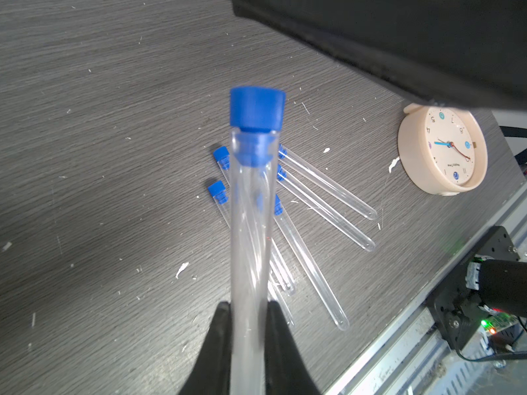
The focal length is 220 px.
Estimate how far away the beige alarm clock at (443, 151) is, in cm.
32.5
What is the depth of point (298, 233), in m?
0.243
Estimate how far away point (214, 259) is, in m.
0.215
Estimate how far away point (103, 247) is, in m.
0.189
